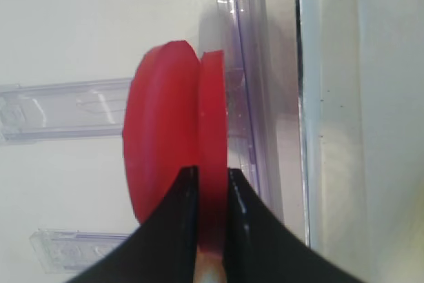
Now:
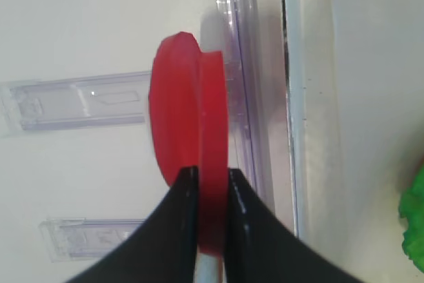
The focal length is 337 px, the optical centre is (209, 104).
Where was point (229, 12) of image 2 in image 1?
[232, 13]
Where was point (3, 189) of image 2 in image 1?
out of view
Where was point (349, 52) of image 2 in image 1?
[375, 59]
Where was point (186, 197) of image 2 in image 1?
on the gripper
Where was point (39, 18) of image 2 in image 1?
[14, 17]
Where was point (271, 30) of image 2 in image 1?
[282, 32]
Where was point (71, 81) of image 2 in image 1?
[54, 87]
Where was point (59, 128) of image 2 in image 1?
[45, 138]
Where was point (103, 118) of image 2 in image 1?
[92, 128]
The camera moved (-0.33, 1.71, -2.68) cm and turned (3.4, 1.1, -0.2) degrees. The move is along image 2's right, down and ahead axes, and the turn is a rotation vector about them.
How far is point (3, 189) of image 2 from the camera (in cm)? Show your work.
Same point in image 1: out of view, so can't triangulate
Depth ~ 27.2 cm
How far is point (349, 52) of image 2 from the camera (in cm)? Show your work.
Same point in image 1: (375, 59)
Lens distortion: small
Corrected for the turn = (375, 59) rotated by (-3.4, -1.1, 0.2) degrees = (366, 80)
Parallax in y = 80 - 52 = 28 px
Pixels from centre = 80 - 104 = -24 px
Depth = (focal length * move down - pixels from centre * move ahead) / parallax = (337 * 1.71 - (-24) * (-2.68)) / 28 = (576.27 - 64.32) / 28 = 511.95 / 28 = 18.3 cm
